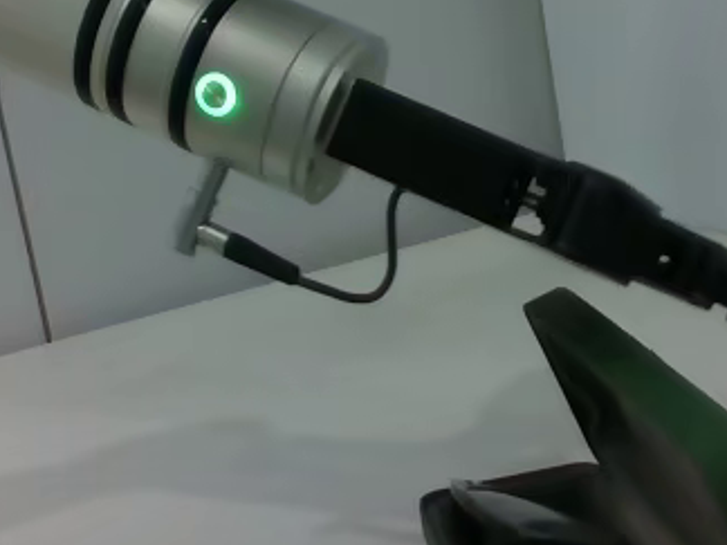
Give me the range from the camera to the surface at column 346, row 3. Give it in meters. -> 0.885 meters
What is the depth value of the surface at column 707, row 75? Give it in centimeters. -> 79.6 centimeters
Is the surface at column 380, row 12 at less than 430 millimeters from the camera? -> no
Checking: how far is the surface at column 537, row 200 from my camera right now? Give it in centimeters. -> 39.9 centimeters
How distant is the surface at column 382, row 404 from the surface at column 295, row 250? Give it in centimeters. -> 27.8 centimeters
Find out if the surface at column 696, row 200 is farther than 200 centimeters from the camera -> no
